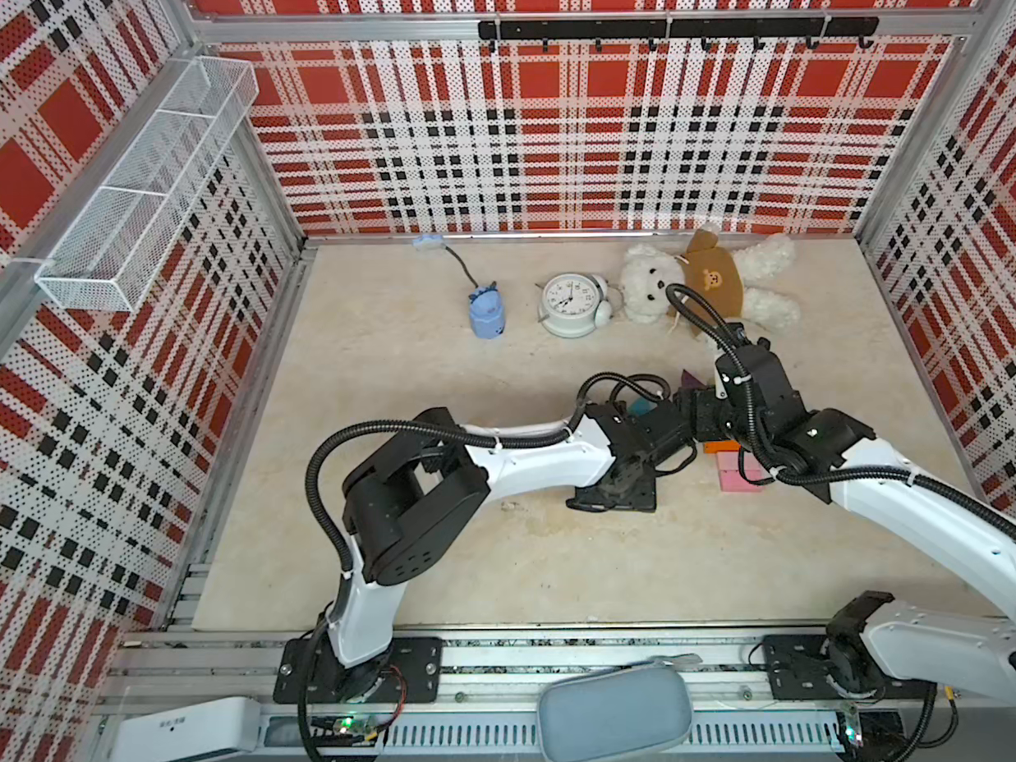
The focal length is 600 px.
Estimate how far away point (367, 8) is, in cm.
90.5
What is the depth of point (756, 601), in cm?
80.9
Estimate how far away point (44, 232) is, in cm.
64.7
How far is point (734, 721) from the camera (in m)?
0.719
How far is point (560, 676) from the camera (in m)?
0.757
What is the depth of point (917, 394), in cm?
101.0
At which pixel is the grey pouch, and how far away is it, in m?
(593, 716), 0.692 m
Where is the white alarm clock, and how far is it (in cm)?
(573, 305), 107.2 cm
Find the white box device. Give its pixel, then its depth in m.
(195, 730), 0.656 m
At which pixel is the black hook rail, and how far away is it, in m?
(811, 28), 0.905 m
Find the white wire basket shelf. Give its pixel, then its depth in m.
(108, 259), 0.693 m
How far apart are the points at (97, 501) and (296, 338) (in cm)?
40.0
